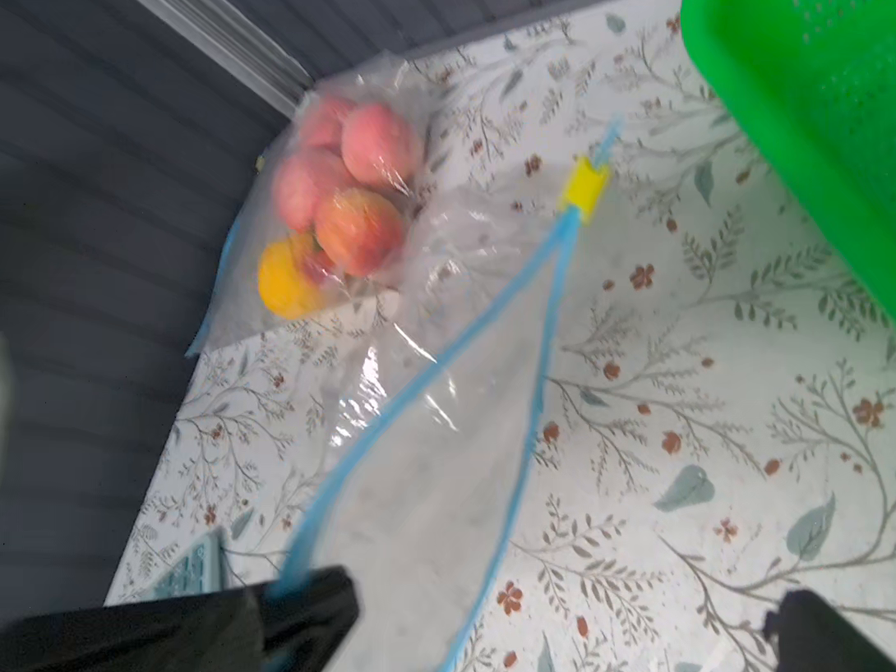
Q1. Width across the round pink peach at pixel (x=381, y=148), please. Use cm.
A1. 6.7 centimeters

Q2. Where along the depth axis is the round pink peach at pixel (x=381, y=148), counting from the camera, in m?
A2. 0.469 meters

